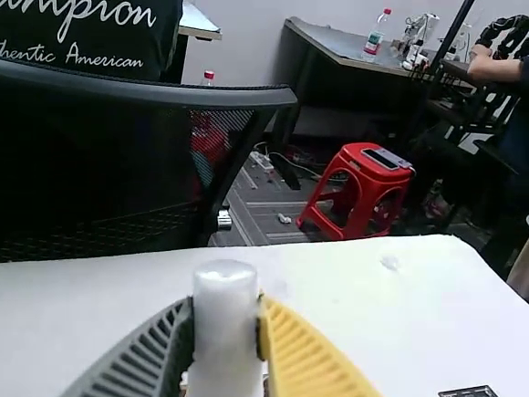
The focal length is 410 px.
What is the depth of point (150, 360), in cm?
9.3
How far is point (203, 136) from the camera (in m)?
0.56
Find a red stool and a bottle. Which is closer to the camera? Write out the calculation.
Red stool: at (371, 195), depth: about 163.0 cm
Bottle: at (376, 36), depth: about 179.4 cm
Compare the depths: 163.0 < 179.4
Closer to the camera: red stool
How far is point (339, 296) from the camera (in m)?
0.51
